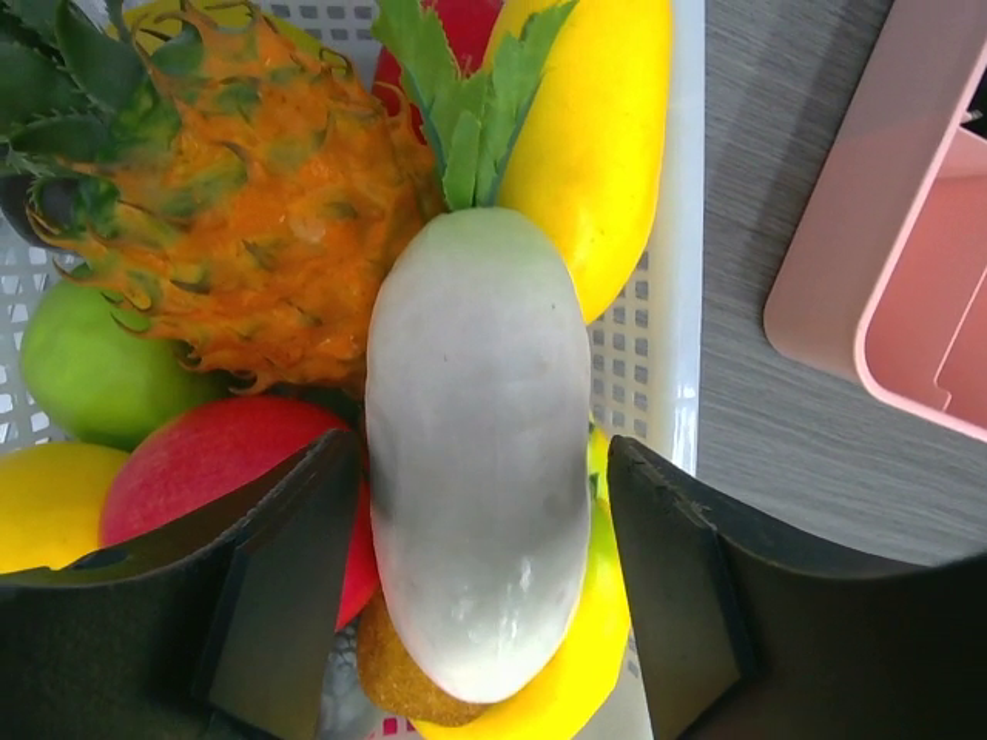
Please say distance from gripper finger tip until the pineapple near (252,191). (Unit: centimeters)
From the end effector fingertips to the pineapple near (252,191) it is 8.1 centimetres.
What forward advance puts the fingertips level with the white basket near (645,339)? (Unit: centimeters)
For the fingertips to be even with the white basket near (645,339), the arm must advance 6.5 centimetres.
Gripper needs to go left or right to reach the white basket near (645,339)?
Compared with the jaws, the white basket near (645,339) is off to the right.
